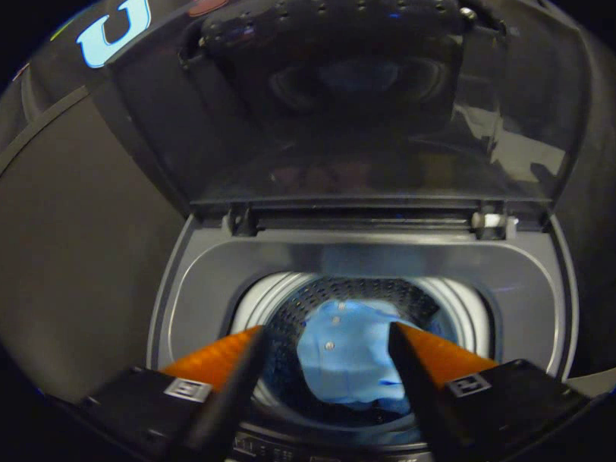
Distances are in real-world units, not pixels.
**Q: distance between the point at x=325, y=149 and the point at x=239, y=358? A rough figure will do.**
0.21 m

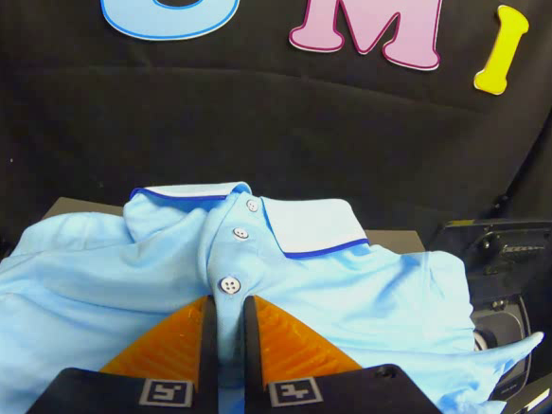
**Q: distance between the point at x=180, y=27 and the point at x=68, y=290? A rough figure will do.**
0.57 m

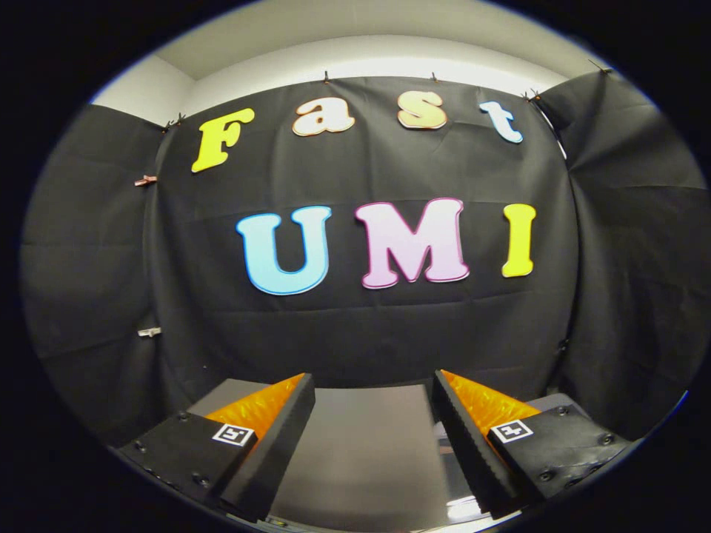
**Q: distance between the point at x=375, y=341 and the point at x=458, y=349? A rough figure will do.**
0.32 m

